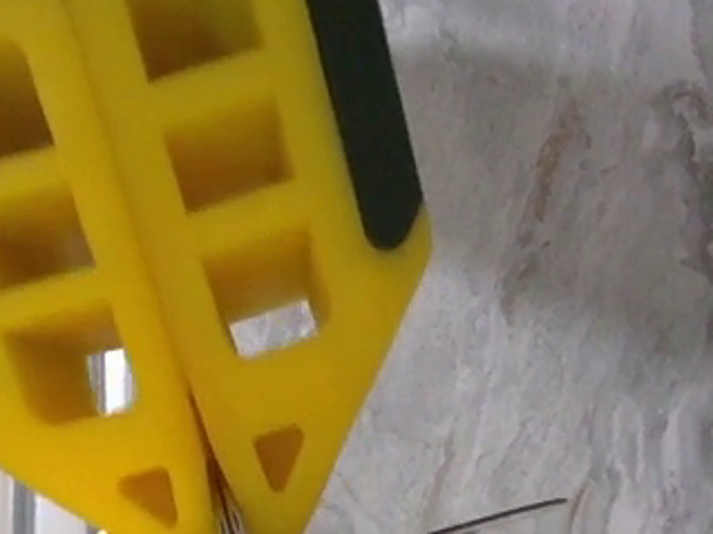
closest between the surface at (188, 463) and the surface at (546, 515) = the surface at (188, 463)
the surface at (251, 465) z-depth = 80 mm
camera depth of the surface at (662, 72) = 460 mm
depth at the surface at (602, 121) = 445 mm
